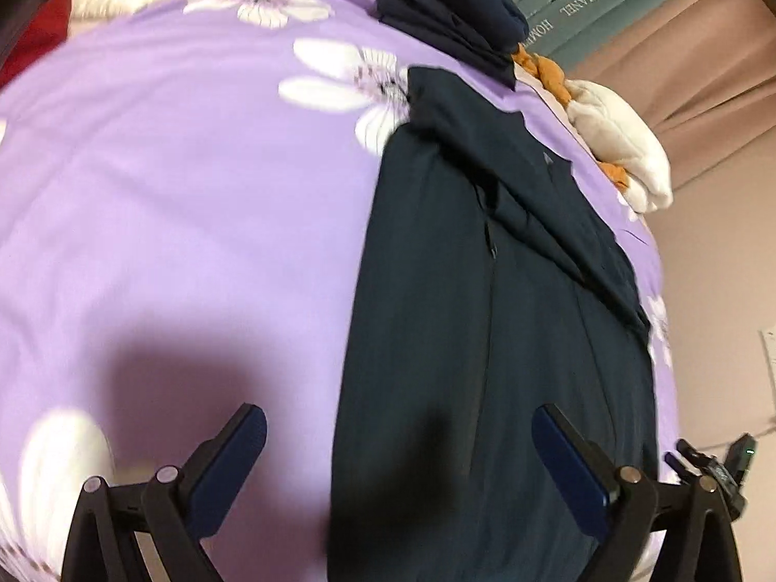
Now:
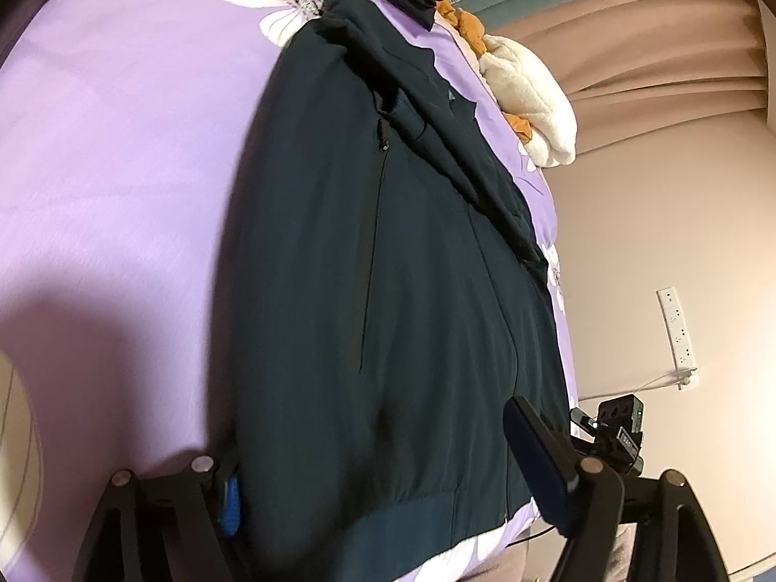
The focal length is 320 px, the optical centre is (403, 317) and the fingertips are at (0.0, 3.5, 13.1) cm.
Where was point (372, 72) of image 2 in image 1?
[470, 168]
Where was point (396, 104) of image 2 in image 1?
[498, 201]
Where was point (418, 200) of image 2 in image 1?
[527, 301]
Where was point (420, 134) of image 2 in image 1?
[524, 226]
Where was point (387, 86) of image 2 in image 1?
[486, 179]
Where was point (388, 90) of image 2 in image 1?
[489, 183]
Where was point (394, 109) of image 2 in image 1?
[497, 206]
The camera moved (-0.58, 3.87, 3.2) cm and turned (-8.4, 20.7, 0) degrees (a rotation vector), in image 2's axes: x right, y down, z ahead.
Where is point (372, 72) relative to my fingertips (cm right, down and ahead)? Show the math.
In image 1: (470, 168)
Lens distortion: too large to triangulate
Depth by eye: about 21.7 cm
Right of the camera: about -2.7 cm
Down from the camera: about -21.3 cm
From the fingertips = (right, down, depth) - fingertips = (-2.7, -21.3, 21.7) - (0.0, 3.5, 13.1) = (-2.7, -24.8, 8.6) cm
Between the fingers? no
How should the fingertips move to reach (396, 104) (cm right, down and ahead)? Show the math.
In image 1: (498, 201)
Lens distortion: too large to triangulate
Depth by eye: about 22.5 cm
Right of the camera: about -0.7 cm
Down from the camera: about -17.8 cm
From the fingertips = (right, down, depth) - fingertips = (-0.7, -17.8, 22.5) - (0.0, 3.5, 13.1) = (-0.7, -21.3, 9.4) cm
Between the fingers? no
